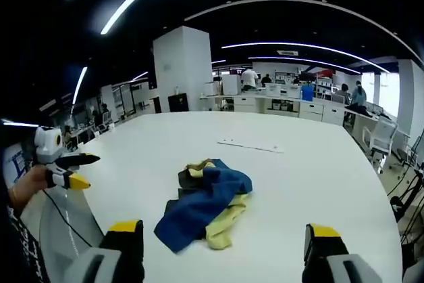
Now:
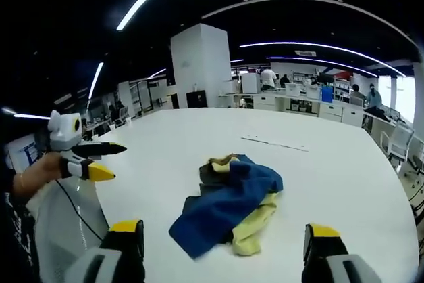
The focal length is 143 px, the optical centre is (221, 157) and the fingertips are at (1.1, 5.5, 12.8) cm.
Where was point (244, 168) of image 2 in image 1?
[215, 173]
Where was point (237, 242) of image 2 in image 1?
[210, 238]
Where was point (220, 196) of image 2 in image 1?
[195, 199]
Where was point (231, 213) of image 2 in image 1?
[205, 213]
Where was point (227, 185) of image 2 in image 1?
[201, 188]
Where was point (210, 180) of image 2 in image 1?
[188, 184]
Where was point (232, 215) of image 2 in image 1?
[206, 215]
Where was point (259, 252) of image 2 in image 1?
[230, 246]
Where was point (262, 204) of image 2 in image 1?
[231, 204]
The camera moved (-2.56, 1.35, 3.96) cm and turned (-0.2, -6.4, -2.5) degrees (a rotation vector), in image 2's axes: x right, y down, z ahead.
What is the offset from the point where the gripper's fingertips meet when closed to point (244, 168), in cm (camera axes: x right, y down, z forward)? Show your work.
In image 1: (215, 173)
Lens distortion: small
Without the rotation = (215, 173) rotated by (0.2, 6.4, 2.5) degrees = (230, 173)
Shift in x = 230 − 244 = -14 px
Pixels from centre = 230 − 221 = 9 px
Depth = (focal length × move right − pixels from centre × move ahead) / shift = (143 × (-2.56) − 9 × 3.96) / (-14) = (-366.08 − 35.64) / (-14) = -401.72 / (-14) = 28.7 cm
Right of the camera = (x − centre x) × depth / focal length = (244 − 221) × 28.7 / 143 = 4.6 cm
Down from the camera = (y − centre y) × depth / focal length = (168 − 157) × 28.7 / 143 = 2.2 cm
Offset = (right, down, depth) − fingertips = (4.6, 2.2, 28.7) − (1.1, 5.5, 12.8) = (3.5, -3.3, 15.9) cm
Between the fingers? no
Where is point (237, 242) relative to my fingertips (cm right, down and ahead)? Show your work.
In image 1: (210, 238)
Lens distortion: too large to triangulate
Estimated depth ≈ 19.8 cm
Right of the camera ≈ 2.6 cm
Down from the camera ≈ 13.6 cm
Offset = (right, down, depth) − fingertips = (2.6, 13.6, 19.8) − (1.1, 5.5, 12.8) = (1.5, 8.1, 7.0) cm
Between the fingers? no
